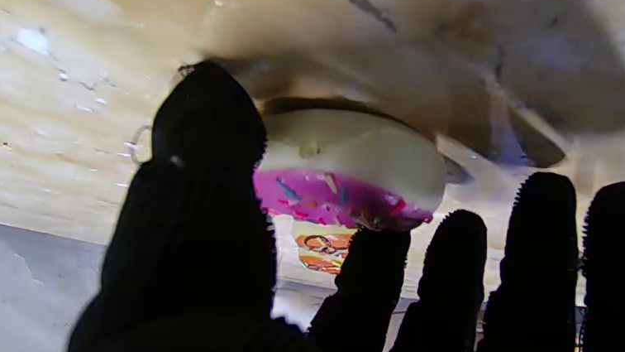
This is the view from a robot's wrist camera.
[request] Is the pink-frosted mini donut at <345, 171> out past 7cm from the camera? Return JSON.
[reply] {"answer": true}
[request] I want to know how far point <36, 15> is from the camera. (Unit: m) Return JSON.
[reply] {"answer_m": 0.10}
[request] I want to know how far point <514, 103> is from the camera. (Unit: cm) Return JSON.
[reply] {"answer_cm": 10}
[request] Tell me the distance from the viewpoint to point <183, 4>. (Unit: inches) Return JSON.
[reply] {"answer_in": 4}
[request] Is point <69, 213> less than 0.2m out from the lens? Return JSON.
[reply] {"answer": false}
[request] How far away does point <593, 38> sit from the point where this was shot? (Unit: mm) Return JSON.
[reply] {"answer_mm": 76}
